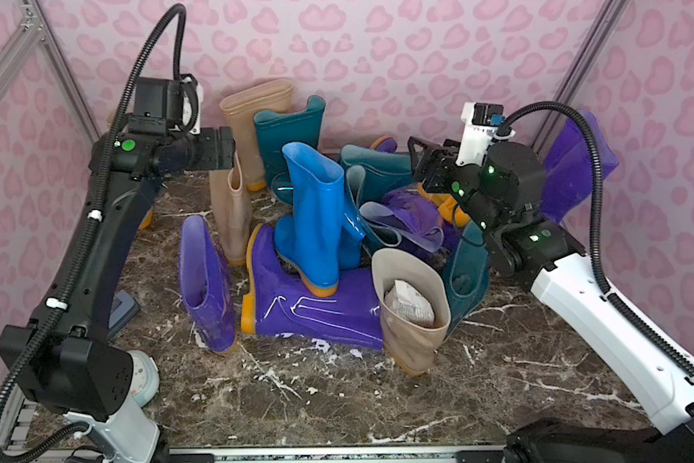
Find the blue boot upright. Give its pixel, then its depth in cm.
(319, 238), 81.0 cm
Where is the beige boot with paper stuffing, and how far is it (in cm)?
(412, 288), 74.7 cm
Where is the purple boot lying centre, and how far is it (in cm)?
(276, 303), 87.7 cm
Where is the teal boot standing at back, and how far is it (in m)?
(275, 129), 0.942 m
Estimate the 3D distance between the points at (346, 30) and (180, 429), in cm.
86.4
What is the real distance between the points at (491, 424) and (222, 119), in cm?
77.9
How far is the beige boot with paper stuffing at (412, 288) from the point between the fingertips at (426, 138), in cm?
24.8
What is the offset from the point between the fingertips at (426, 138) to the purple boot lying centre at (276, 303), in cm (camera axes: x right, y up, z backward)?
-25.3, -30.3, -12.9
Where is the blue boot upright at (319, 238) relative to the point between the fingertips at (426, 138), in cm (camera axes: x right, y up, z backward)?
-17.3, -17.1, -6.2
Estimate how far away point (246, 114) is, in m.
0.960
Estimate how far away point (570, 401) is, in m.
0.829
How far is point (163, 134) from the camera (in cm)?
57.7
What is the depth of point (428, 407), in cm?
82.3
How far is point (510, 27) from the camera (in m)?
1.003
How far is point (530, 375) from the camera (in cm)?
86.0
